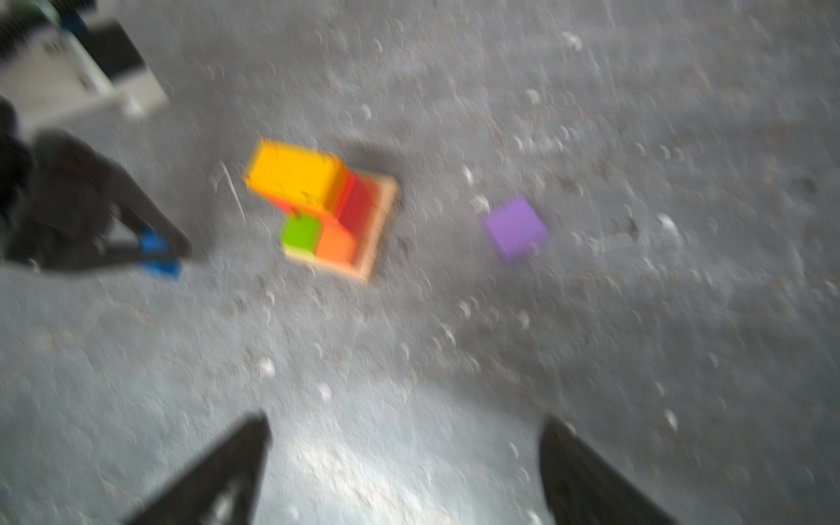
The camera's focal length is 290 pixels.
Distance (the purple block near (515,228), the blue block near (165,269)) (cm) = 27
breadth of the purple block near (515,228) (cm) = 3
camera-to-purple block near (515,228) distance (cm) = 19
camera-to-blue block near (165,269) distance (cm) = 24
